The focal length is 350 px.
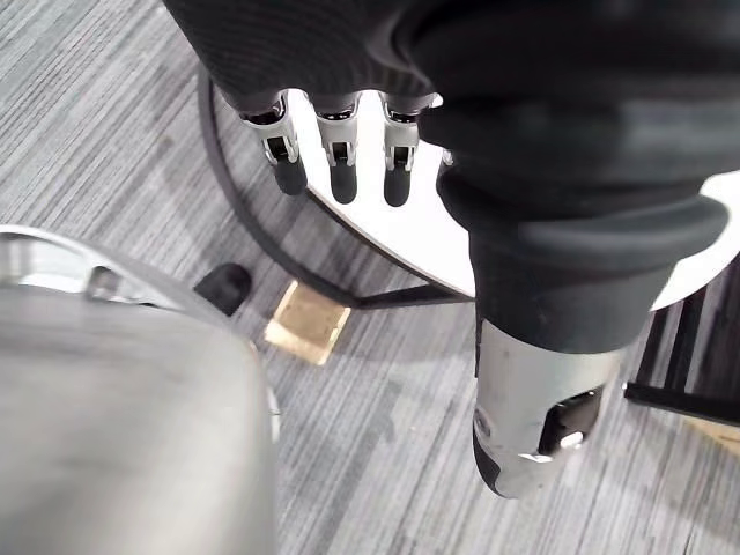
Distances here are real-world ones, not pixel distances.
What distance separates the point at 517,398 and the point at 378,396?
57.2 cm

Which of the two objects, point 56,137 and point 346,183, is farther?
point 56,137

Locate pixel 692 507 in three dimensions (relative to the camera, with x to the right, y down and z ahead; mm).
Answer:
(658, 465, 727)

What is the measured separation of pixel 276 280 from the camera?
2.061 feet

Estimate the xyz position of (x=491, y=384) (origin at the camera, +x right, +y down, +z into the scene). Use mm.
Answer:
(30, 26, 94)

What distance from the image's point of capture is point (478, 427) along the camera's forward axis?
0.12m

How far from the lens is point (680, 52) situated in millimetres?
37

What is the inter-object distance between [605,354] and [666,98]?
0.162 ft

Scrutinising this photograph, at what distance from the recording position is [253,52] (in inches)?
2.95

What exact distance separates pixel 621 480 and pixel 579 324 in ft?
2.88

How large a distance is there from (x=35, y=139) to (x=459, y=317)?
0.80 meters

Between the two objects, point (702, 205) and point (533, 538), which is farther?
point (533, 538)

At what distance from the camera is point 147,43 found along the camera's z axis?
0.63 m

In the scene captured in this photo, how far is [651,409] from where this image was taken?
29.00 inches

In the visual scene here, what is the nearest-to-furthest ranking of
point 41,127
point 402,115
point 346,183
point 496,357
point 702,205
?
point 702,205 → point 496,357 → point 402,115 → point 346,183 → point 41,127

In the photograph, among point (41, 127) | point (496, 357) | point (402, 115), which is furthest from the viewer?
point (41, 127)

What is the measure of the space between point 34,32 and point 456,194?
3.063 feet

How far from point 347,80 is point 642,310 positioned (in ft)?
0.25

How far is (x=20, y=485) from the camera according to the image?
0.462 ft

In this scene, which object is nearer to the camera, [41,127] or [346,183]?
[346,183]

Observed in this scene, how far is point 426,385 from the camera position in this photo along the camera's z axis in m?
0.65

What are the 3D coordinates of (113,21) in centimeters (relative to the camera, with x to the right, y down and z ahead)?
(-48.1, -47.9, 62.2)

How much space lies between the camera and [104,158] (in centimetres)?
59.2
